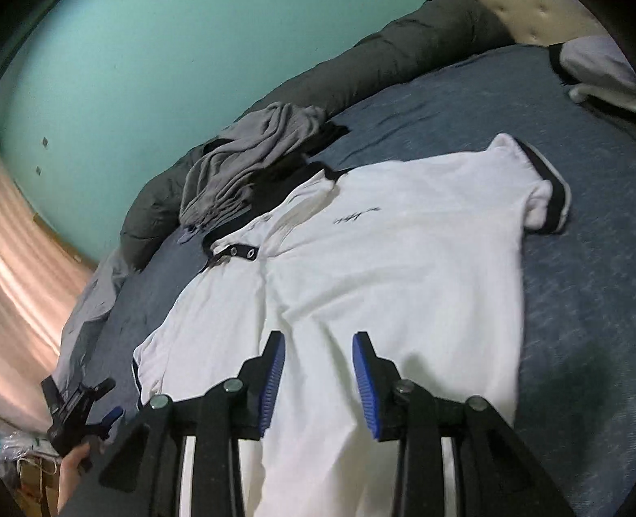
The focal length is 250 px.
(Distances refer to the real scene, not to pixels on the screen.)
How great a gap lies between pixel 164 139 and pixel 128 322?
32.28 inches

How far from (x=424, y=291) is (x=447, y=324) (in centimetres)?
2.8

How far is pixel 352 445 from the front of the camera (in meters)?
0.106

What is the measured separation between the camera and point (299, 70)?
2.501ft

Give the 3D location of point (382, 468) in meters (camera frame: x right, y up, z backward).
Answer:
(0.033, -0.105, -0.089)

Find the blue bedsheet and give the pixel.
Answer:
(582, 281)

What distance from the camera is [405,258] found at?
17.2cm

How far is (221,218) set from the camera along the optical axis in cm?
52.9

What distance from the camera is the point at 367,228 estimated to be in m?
0.216

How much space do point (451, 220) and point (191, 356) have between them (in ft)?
0.989

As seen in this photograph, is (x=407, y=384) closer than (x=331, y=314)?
Yes

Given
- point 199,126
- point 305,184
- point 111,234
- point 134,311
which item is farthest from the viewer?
point 111,234

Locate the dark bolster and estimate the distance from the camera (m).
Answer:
[358, 72], 0.535 m

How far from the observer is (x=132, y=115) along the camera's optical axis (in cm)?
76.4

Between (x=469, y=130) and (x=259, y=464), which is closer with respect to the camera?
(x=259, y=464)

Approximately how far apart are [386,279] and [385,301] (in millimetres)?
18

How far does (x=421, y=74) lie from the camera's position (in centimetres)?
50.8

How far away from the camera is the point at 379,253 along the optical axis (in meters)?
0.191

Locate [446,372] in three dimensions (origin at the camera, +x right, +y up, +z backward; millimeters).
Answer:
(67, -58, -107)
